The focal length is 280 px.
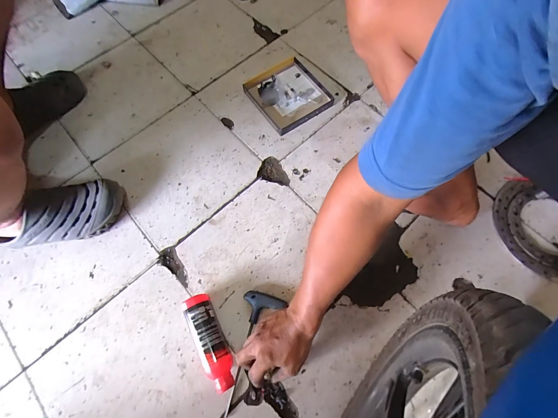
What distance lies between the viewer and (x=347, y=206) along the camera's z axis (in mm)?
304

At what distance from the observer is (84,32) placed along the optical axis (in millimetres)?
771

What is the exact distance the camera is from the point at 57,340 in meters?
0.519

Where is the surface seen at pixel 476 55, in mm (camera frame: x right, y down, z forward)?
(126, -99, 175)

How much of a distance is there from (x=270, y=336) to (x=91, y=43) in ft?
2.957

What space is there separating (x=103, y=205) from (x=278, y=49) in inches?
23.51

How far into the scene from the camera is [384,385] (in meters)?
0.387

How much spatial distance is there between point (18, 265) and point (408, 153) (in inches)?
28.99

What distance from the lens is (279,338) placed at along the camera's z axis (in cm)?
42.8

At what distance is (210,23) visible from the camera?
781mm

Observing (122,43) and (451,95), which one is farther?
(122,43)

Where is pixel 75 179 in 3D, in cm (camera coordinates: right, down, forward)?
(-46.3, -6.8, 63.0)

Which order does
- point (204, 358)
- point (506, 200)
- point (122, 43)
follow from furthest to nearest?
point (122, 43) → point (506, 200) → point (204, 358)

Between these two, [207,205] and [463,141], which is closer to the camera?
[463,141]

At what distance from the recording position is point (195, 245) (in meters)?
0.576

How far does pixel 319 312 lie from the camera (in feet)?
1.337

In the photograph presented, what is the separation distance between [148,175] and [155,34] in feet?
1.477

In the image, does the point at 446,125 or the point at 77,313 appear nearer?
the point at 446,125

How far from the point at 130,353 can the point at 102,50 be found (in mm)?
796

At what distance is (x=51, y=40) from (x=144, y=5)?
275 millimetres

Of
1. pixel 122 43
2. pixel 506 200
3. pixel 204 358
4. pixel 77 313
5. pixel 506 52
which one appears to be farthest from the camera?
pixel 122 43

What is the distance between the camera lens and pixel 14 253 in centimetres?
56.9

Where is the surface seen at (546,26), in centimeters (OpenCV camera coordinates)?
(13.9, -9.5, 14.1)
